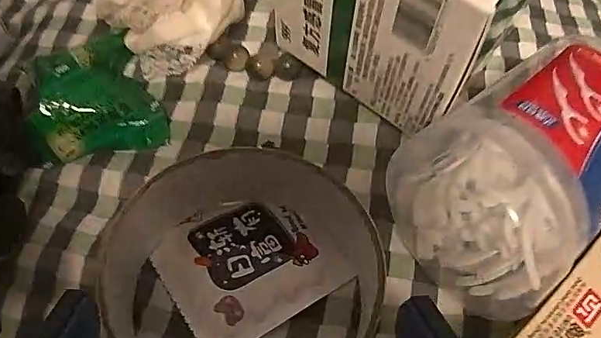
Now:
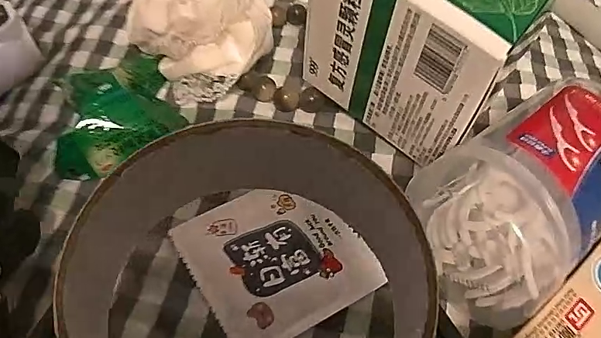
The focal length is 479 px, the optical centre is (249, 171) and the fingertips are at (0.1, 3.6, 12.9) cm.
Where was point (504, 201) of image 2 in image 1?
[501, 177]
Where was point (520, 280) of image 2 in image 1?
[520, 266]
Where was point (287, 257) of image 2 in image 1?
[257, 244]
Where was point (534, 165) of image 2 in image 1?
[535, 136]
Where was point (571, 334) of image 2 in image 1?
[580, 332]
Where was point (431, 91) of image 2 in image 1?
[412, 51]
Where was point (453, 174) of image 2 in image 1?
[441, 147]
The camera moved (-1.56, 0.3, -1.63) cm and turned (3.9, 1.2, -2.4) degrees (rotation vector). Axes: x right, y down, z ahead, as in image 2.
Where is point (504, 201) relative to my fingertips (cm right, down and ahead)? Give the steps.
In image 1: (501, 177)
Lens distortion: too large to triangulate
Depth by eye ≈ 13.7 cm
Right of the camera ≈ 8.1 cm
Down from the camera ≈ 0.9 cm
From the fingertips = (right, down, depth) − fingertips = (8.1, 0.9, 13.7) − (0.1, 3.6, 12.9) = (8.0, -2.7, 0.8) cm
If I closed now, would that point be between the fingertips? no
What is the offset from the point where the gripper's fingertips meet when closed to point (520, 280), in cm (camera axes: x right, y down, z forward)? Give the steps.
In image 1: (520, 266)
Lens distortion: too large to triangulate
Depth by eye ≈ 13.7 cm
Right of the camera ≈ 8.9 cm
Down from the camera ≈ 3.6 cm
From the fingertips = (right, down, depth) − fingertips = (8.9, 3.6, 13.7) − (0.1, 3.6, 12.9) = (8.8, 0.0, 0.8) cm
If I closed now, would that point be between the fingertips? no
